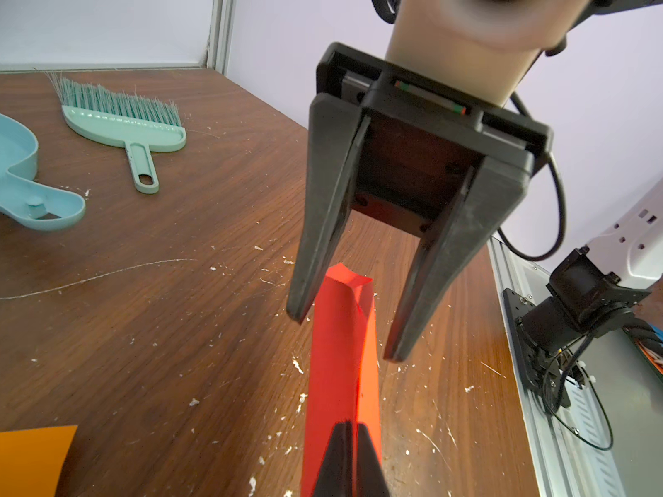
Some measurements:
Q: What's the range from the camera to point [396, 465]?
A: In this image, the depth of point [396, 465] is roughly 20.8cm.
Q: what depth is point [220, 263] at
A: Seen from the camera, point [220, 263] lies at a depth of 28.2cm.
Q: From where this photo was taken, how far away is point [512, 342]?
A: Along the camera's viewing axis, point [512, 342] is 39.2cm out.
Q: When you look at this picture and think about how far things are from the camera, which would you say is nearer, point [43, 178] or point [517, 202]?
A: When point [43, 178] and point [517, 202] are compared by distance to the camera, the closer is point [517, 202].
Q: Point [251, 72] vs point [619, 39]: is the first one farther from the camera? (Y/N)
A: Y.
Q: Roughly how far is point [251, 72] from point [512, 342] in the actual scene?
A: A string stretched from point [251, 72] to point [512, 342] would measure 71.7cm.
